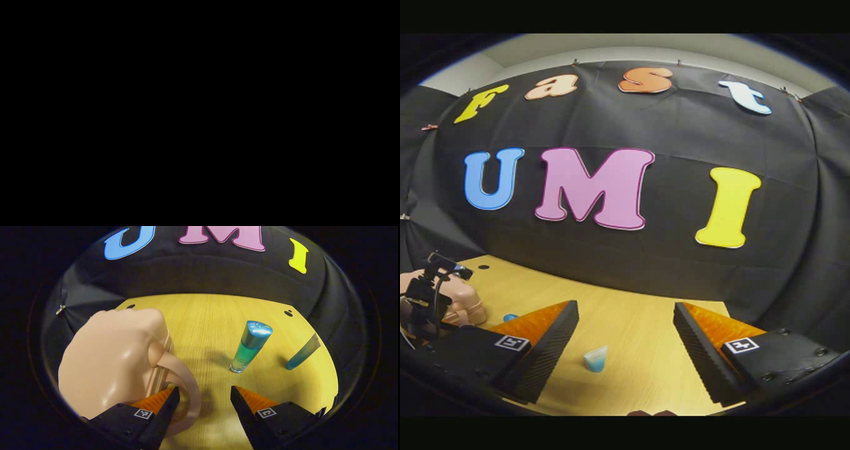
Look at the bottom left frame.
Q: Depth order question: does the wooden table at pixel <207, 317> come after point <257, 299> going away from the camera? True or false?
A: false
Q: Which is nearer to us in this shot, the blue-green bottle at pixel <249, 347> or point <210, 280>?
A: the blue-green bottle at pixel <249, 347>
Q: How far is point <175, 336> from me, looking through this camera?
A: 0.320 m
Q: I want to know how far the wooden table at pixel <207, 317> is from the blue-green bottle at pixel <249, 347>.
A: 0.255 m
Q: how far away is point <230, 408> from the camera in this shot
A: 0.171 m
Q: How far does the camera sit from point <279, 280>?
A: 0.373 m
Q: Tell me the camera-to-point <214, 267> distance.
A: 0.388 m
